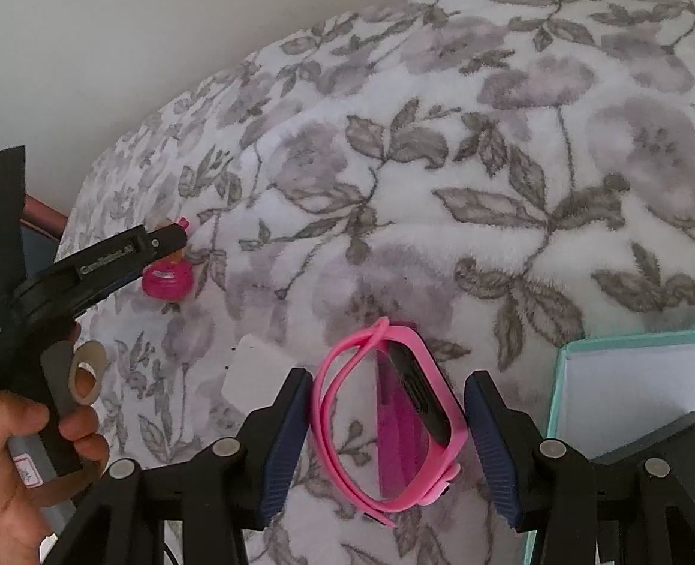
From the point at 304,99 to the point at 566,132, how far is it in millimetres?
204

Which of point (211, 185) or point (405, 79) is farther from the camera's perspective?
point (211, 185)

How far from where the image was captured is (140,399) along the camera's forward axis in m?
0.276

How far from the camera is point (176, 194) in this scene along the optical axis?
341 mm

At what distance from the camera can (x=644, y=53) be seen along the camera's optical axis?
0.134 m

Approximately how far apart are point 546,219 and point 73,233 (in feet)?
2.511

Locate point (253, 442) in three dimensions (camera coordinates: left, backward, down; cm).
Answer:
(2.3, -8.2, 3.8)

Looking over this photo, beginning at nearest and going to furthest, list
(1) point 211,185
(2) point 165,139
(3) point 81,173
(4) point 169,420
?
(4) point 169,420, (1) point 211,185, (2) point 165,139, (3) point 81,173

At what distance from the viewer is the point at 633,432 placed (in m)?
0.102

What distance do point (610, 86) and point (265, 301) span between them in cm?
24.0

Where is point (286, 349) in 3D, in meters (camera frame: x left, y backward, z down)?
(0.035, -0.205, 0.038)

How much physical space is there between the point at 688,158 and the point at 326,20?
0.340 metres

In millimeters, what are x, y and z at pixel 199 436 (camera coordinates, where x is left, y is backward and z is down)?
(103, -224, 105)

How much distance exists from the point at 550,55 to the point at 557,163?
3.33 inches

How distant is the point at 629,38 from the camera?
14.1 cm

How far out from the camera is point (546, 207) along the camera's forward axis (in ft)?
0.492

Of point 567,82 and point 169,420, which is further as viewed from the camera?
point 169,420

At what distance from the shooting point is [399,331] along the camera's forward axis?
0.394 feet

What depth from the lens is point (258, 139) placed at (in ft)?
0.919

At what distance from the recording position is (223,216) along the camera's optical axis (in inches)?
10.52

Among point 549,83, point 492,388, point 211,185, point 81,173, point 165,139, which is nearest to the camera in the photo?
point 492,388

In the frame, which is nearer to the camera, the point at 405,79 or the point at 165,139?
the point at 405,79

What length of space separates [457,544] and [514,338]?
9.6 centimetres
